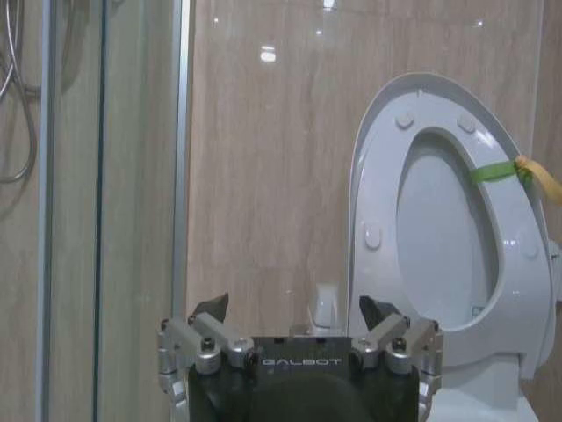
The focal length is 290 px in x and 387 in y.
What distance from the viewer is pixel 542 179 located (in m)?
0.55

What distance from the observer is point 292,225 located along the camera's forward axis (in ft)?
3.03

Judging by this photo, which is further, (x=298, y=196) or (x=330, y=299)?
(x=298, y=196)

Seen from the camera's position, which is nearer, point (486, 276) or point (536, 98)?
point (486, 276)

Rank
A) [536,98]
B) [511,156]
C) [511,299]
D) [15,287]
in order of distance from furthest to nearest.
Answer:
[536,98] > [15,287] > [511,156] > [511,299]

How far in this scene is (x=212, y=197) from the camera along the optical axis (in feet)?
3.04

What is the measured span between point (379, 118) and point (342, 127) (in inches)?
11.15

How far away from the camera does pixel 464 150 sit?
612 millimetres

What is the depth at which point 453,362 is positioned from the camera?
0.56 metres

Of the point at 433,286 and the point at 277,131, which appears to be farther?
the point at 277,131

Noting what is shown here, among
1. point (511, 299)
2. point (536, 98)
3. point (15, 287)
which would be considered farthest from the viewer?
point (536, 98)

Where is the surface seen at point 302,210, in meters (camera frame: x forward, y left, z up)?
(0.922, -0.060, 0.013)

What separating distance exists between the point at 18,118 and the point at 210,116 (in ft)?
1.76

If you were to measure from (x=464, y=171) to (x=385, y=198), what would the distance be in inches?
7.58

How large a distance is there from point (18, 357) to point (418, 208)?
114.5 cm

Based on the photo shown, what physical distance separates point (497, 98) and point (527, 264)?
58.7 cm

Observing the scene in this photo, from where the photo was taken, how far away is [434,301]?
1.978ft

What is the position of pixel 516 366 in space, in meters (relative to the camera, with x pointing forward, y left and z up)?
(0.562, -0.462, -0.223)

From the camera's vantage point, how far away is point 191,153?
3.063 ft

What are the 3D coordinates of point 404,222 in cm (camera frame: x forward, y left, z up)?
(62.7, -26.5, -1.2)

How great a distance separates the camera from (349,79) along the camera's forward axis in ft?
3.04

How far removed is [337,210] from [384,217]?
0.34 m

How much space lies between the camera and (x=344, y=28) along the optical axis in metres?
0.92
